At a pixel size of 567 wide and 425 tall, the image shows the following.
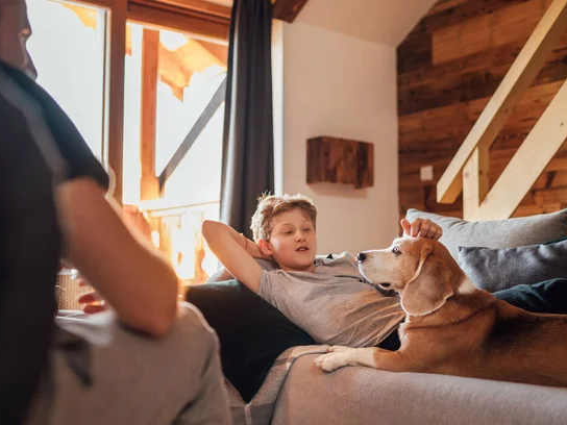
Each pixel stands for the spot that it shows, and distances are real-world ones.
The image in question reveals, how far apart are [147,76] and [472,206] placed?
9.62 ft

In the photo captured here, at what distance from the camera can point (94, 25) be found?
426 cm

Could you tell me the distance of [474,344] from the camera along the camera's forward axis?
5.29 feet

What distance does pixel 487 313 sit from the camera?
1.66 m

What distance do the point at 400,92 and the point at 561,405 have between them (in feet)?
13.0

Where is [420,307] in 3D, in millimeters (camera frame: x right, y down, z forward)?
(369, 257, 1726)

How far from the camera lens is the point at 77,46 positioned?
4475 mm

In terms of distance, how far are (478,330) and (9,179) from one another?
1395mm

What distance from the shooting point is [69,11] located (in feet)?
14.1

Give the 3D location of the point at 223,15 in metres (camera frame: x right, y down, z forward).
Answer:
(-0.40, -1.33, 4.30)

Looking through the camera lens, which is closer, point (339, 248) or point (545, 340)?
point (545, 340)

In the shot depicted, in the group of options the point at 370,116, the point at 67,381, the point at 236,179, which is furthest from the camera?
the point at 370,116

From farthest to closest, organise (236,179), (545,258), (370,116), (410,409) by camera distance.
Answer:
(370,116) → (236,179) → (545,258) → (410,409)

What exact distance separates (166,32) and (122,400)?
4.02m

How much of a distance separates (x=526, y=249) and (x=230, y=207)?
211cm

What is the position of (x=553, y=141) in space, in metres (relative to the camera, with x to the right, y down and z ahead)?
(1.26, -0.33, 3.00)

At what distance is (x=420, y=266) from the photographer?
1746 millimetres

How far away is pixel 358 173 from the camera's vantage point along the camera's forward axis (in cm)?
449

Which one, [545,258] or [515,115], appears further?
[515,115]

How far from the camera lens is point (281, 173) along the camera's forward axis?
168 inches

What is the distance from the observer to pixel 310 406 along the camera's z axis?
1.74 m

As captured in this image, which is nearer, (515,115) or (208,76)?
(515,115)

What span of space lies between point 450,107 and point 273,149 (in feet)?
4.44
